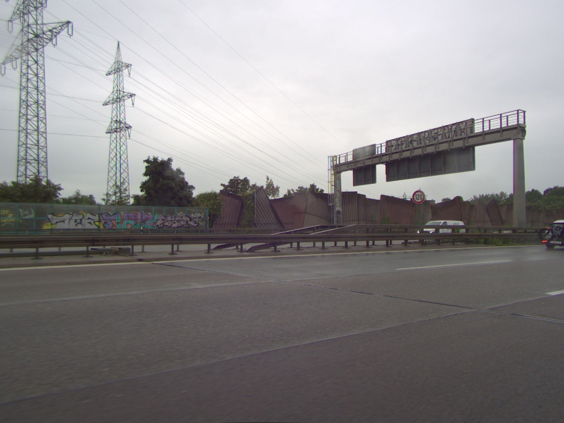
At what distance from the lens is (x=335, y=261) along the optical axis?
10.9 metres

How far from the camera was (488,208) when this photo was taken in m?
60.2

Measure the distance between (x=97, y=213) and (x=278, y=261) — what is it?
2357 cm

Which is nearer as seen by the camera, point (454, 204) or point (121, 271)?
point (121, 271)

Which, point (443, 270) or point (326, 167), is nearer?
point (443, 270)

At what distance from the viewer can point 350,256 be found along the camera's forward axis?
1236 cm

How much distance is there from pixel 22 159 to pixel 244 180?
96.9 feet

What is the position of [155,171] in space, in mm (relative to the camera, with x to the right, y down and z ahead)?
(-13208, -3969, 35667)

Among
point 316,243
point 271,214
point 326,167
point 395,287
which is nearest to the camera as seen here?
point 395,287

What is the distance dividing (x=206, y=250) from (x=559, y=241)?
1761cm

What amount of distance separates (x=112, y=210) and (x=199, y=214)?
7705 mm

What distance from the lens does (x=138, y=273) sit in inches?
309

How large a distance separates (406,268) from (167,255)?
726cm

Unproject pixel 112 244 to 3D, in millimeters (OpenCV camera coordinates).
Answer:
(-5666, 1072, 11331)

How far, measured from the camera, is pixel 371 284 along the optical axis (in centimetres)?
731

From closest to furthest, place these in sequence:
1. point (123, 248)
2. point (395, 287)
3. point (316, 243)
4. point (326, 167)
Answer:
point (395, 287), point (123, 248), point (316, 243), point (326, 167)

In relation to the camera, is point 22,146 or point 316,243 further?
point 22,146

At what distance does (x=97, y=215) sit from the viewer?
92.9 ft

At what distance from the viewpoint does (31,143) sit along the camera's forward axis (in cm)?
4451

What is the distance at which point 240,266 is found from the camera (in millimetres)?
9388

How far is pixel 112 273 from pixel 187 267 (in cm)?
182

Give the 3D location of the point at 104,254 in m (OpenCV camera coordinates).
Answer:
(-5.49, 1.27, 10.47)

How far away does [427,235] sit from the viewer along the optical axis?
61.4ft
